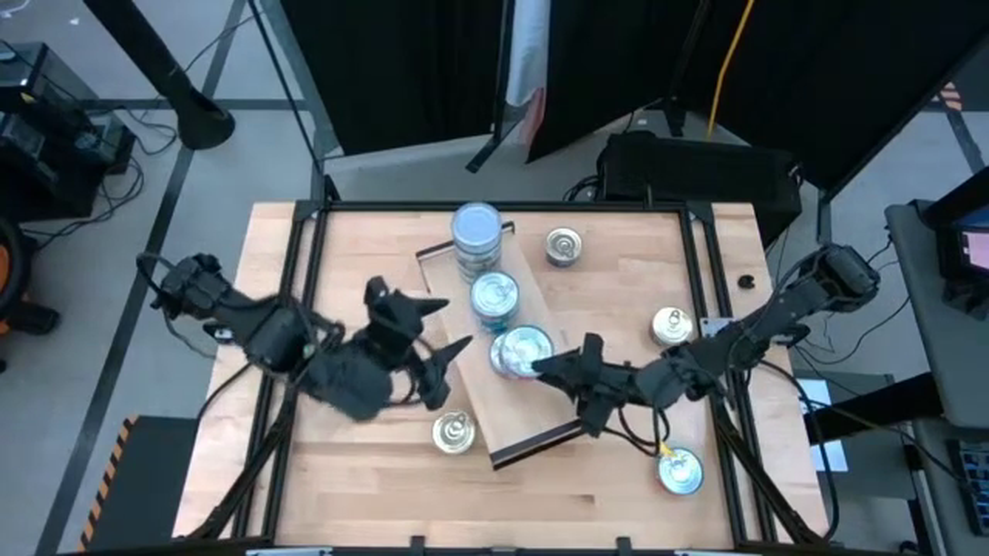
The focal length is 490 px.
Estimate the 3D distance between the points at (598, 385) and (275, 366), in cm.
43.8
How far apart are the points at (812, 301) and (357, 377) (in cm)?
58.6
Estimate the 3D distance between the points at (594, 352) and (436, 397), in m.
0.239
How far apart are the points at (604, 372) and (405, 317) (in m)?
0.336
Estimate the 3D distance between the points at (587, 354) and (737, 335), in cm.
21.8
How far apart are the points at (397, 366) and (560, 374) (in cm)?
26.2
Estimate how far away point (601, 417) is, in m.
0.698
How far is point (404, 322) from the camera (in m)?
0.541
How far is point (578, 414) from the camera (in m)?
0.807
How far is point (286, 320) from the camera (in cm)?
52.2
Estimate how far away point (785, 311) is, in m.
0.670
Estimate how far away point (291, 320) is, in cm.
52.3
